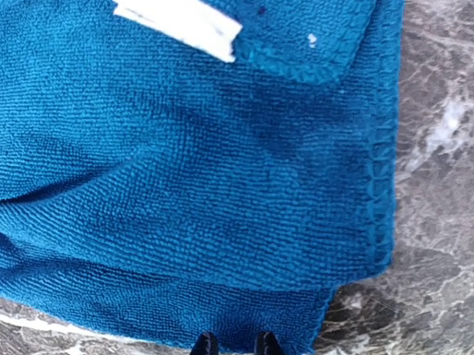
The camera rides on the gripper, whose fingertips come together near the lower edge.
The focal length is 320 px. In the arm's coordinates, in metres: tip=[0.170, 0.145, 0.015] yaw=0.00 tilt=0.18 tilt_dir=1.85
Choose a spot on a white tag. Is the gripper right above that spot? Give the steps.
White tag: at (168, 4)
Where the gripper would land: (236, 338)
Offset right in the image ≈ -0.011 m
Offset up in the image ≈ 0.094 m
Image right, in the arm's axes = (cos(yaw), sin(yaw)) = (cos(0.00), sin(0.00)) = (1.000, 0.000)
Image up, in the arm's axes = (-sin(yaw), cos(yaw)) = (0.000, 1.000)
Move = offset right · image right + offset up · image up = -0.011 · (1.000, 0.000) + 0.094 · (0.000, 1.000) = (-0.011, 0.094) m
Goal = tip + move = (0.170, 0.145) + (-0.011, 0.094) = (0.159, 0.239) m
Length of the move = √((-0.011)² + 0.094²) = 0.095 m
Lined up (within 0.02 m)? 0.095 ≥ 0.02, so no
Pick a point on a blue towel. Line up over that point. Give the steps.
Blue towel: at (149, 189)
Where the gripper would land: (236, 338)
Offset right in the image ≈ -0.021 m
Offset up in the image ≈ 0.054 m
Image right, in the arm's axes = (cos(yaw), sin(yaw)) = (cos(0.00), sin(0.00)) = (1.000, 0.000)
Image up, in the arm's axes = (-sin(yaw), cos(yaw)) = (0.000, 1.000)
Move = offset right · image right + offset up · image up = -0.021 · (1.000, 0.000) + 0.054 · (0.000, 1.000) = (-0.021, 0.054) m
Goal = tip + move = (0.170, 0.145) + (-0.021, 0.054) = (0.149, 0.199) m
Length of the move = √((-0.021)² + 0.054²) = 0.058 m
Lined up before moving (within 0.02 m)? 0.058 ≥ 0.02, so no
